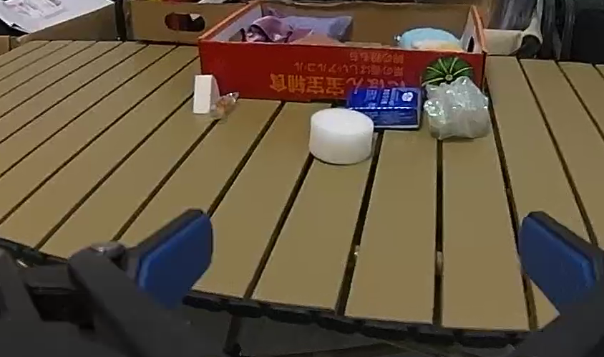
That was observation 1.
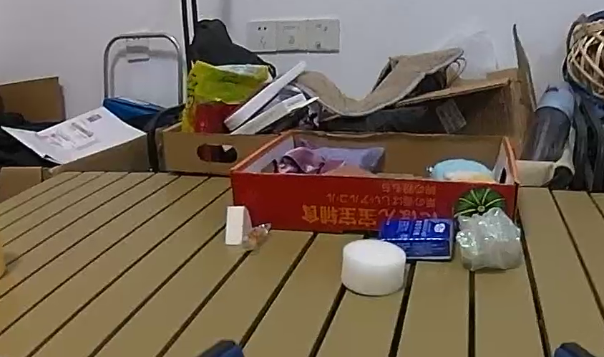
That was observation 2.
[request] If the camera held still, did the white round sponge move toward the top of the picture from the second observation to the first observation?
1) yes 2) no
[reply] 1
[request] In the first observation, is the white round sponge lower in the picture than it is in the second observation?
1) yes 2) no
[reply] 2
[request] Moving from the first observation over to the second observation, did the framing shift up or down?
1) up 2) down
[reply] 1
